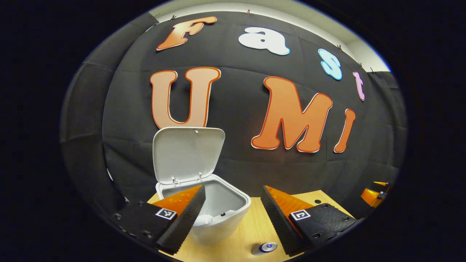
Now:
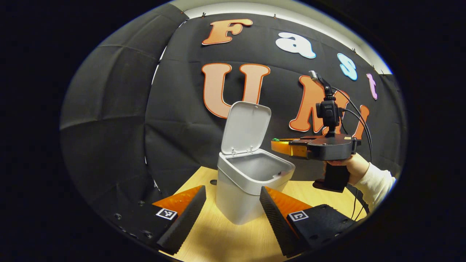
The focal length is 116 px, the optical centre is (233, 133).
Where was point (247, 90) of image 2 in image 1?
[193, 101]
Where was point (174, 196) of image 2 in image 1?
on the gripper
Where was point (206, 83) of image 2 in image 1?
[153, 95]
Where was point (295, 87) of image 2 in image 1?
[257, 93]
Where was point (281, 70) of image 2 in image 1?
[241, 71]
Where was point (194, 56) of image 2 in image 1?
[147, 65]
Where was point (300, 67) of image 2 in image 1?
[267, 67]
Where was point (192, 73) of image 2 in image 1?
[143, 84]
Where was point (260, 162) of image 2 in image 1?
[214, 189]
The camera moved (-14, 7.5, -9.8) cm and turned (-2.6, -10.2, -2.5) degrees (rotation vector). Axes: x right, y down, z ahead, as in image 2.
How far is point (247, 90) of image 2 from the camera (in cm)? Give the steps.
Match in image 1: (193, 101)
Lens distortion: too large to triangulate
Depth by eye ≈ 54.2 cm
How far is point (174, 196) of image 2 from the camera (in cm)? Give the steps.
Match in image 1: it moves with the camera, so can't triangulate
Depth by eye ≈ 10.3 cm
